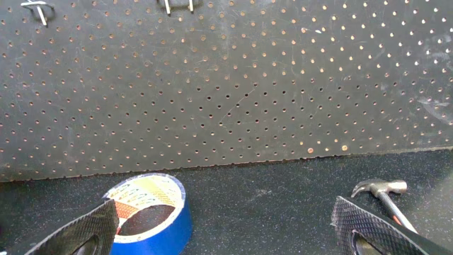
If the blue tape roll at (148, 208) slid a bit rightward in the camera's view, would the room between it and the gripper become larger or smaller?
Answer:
smaller
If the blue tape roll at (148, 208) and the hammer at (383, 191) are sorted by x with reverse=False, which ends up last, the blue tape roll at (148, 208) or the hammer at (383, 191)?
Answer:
the hammer
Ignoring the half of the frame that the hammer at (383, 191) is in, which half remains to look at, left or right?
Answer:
left
